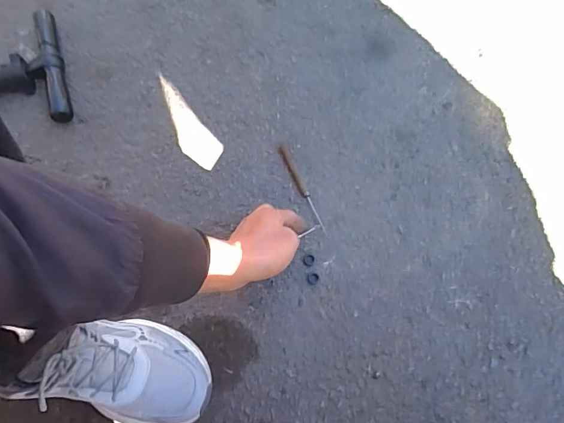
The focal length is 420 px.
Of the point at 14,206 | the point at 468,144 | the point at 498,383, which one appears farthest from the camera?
the point at 468,144

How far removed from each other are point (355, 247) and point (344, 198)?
73mm

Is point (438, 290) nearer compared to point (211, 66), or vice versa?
point (438, 290)

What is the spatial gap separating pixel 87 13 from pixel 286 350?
644 millimetres

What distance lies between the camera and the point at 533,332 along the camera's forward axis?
527 mm

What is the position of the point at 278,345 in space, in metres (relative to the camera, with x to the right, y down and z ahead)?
(-0.004, 0.173, 0.536)

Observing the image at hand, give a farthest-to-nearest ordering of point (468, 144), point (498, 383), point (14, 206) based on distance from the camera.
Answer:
point (468, 144) → point (498, 383) → point (14, 206)

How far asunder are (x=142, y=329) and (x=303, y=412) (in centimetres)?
22.1

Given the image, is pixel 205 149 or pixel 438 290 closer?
pixel 438 290

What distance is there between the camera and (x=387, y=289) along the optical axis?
554 millimetres

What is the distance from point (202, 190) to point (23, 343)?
302 mm

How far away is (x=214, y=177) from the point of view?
2.018ft

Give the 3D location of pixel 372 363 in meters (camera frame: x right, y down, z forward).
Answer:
(0.114, 0.192, 0.525)

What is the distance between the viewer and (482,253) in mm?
563

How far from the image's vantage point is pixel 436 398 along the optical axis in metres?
0.510

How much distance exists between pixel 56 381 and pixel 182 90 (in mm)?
445

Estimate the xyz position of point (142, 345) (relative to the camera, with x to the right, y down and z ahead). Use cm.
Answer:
(-16.1, 15.5, 48.0)

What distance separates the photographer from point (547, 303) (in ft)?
1.762

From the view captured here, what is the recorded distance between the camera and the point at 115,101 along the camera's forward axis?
0.653m

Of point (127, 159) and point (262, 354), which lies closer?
point (262, 354)

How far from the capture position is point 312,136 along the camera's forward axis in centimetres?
62.5

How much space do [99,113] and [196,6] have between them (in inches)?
9.77

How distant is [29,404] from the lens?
0.524 metres
